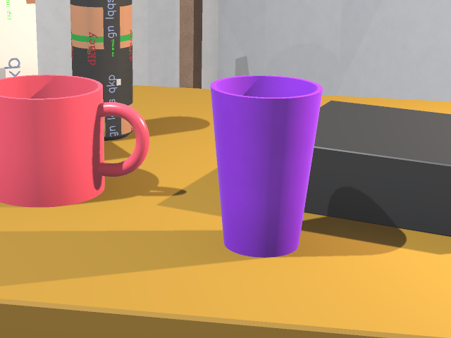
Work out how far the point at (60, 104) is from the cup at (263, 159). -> Around 164 mm.
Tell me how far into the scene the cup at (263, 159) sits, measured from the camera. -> Depth: 544 mm.
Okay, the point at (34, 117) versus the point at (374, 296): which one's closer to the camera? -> The nearer one is the point at (374, 296).
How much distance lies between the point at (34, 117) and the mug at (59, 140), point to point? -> About 23 mm apart.
